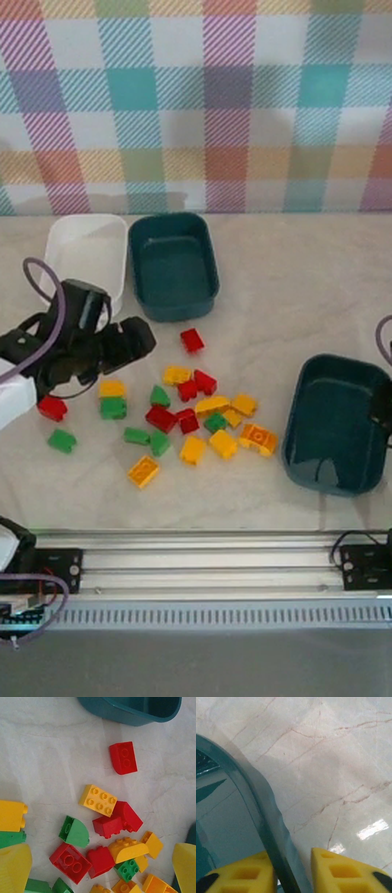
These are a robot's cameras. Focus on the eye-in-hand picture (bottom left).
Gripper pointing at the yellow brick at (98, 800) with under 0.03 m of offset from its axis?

Nope.

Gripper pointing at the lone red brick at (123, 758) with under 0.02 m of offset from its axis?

Nope.

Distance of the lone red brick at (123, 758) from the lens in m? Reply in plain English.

From the viewpoint of this photo, the lone red brick at (123, 758) is 0.26 m away.

